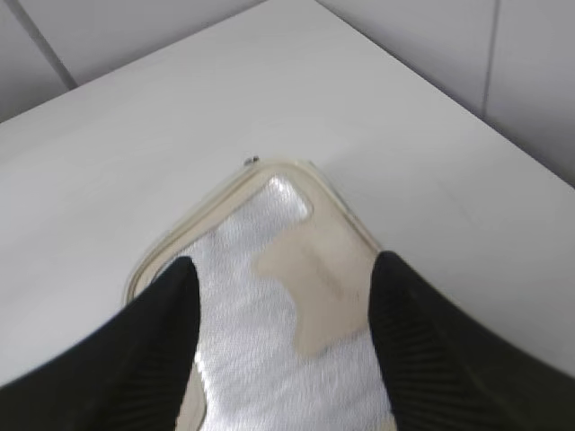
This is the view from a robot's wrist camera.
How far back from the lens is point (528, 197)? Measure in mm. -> 369 mm.
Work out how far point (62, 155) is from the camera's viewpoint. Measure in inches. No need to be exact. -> 22 in.
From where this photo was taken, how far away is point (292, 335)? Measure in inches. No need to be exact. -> 13 in.
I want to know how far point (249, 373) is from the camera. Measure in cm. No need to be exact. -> 33 cm.
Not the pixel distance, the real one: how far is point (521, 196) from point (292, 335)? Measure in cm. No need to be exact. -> 22 cm.
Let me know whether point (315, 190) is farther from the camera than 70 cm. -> No.
